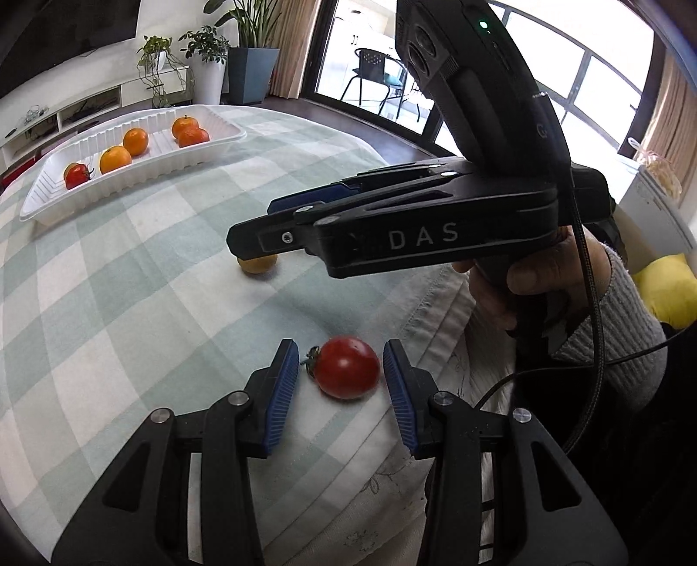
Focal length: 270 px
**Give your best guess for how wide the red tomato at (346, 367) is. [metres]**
About 0.031 metres

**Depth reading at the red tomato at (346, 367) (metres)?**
About 0.112 metres

